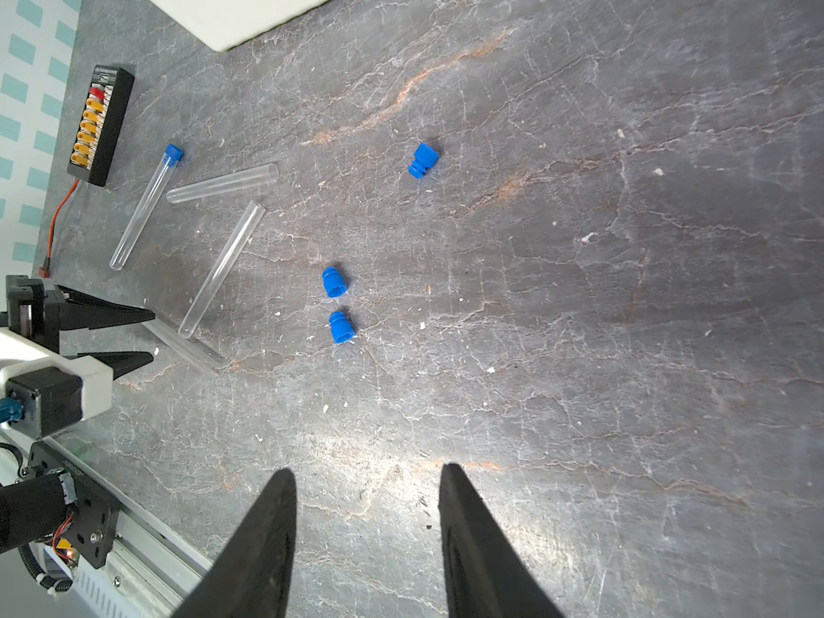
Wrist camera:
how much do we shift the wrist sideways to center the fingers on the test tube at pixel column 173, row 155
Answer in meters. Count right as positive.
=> -0.216
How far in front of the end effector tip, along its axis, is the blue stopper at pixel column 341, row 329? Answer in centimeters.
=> 16.4
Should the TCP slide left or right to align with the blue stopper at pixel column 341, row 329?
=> left
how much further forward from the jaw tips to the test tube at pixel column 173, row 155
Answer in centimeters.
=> 34.8
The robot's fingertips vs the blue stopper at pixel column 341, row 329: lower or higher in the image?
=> lower
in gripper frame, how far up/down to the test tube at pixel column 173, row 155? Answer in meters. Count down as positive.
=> -0.049
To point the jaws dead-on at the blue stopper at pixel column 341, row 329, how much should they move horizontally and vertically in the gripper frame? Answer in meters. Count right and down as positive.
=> -0.018, 0.049
